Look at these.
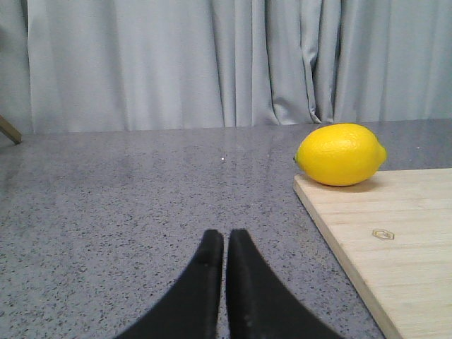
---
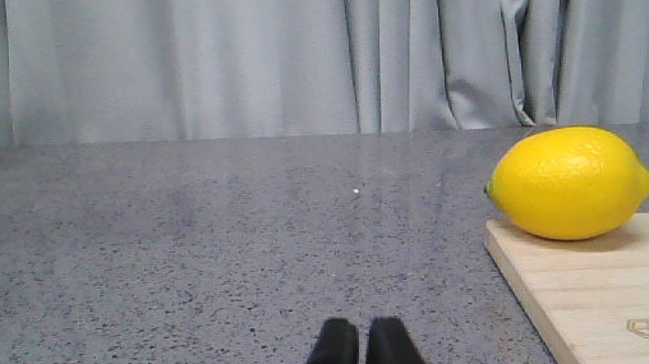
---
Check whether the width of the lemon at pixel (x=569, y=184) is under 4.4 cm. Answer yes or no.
No.

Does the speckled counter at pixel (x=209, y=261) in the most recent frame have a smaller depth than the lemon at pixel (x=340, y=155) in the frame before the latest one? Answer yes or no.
No.

